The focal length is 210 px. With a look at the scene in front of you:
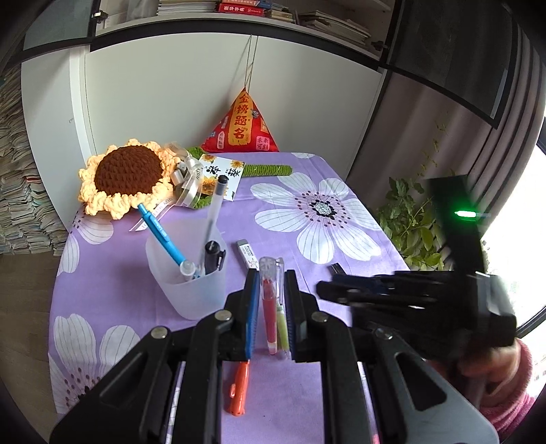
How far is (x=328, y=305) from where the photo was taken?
0.832 ft

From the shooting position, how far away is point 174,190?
0.327 metres

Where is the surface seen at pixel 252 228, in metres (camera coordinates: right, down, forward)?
(-0.035, 0.008, 0.327)

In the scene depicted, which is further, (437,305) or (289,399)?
(289,399)

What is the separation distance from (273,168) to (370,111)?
63.4 cm

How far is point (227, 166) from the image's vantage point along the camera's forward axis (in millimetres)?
381

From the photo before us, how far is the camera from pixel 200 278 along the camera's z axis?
15.4 cm

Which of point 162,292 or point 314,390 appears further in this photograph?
point 162,292

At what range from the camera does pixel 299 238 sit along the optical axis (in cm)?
33.1

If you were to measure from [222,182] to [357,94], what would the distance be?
0.783m

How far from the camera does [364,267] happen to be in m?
0.310

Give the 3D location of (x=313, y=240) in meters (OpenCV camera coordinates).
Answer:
(0.063, 0.029, 0.331)

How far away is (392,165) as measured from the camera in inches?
30.19

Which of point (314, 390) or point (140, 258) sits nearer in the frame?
point (314, 390)

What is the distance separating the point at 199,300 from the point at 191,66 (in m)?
0.597

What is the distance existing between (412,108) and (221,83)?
70.8 centimetres

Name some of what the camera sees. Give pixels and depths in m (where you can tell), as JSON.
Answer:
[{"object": "crochet sunflower", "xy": [126, 178], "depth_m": 0.262}, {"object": "red pen", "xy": [269, 308]}, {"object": "orange pen", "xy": [239, 389], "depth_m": 0.157}, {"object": "blue pen", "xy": [160, 236], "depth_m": 0.168}, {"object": "clear pen", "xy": [213, 212]}, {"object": "frosted cup", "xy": [196, 300], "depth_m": 0.174}]

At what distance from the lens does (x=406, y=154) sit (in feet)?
2.265
